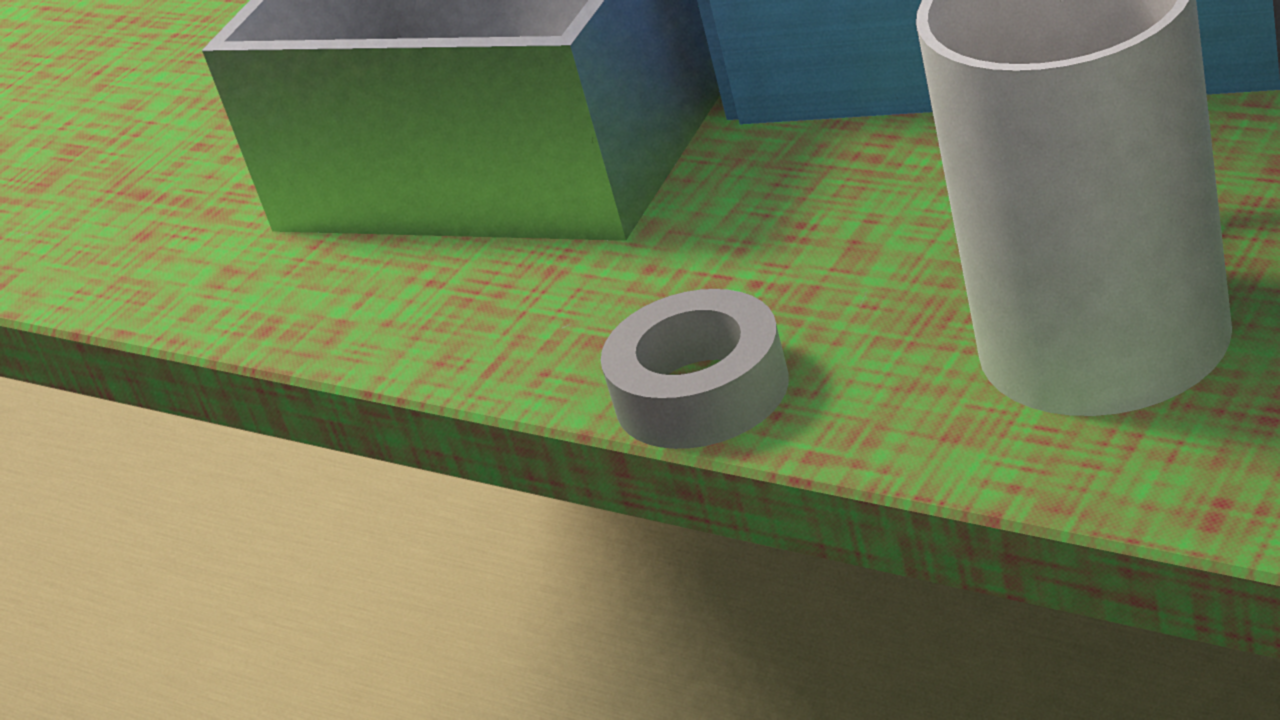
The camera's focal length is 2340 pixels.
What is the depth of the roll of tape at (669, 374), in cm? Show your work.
Actual size ≈ 5.2 cm
Edges: (609, 390), (781, 347)
Size in the image = sqrt((781 - 609)^2 + (390 - 347)^2) = 177 px
Depth = focal length * actual size / size in the image = 2340 * 5.2 / 177 = 68.7 cm
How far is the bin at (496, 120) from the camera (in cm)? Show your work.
Actual size ≈ 16.6 cm
Edges: (229, 120), (703, 120)
Size in the image = 703 - 229 = 474 px
Depth = focal length * actual size / size in the image = 2340 * 16.6 / 474 = 81.9 cm
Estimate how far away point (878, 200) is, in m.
0.765
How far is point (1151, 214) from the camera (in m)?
0.615
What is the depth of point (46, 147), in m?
0.941
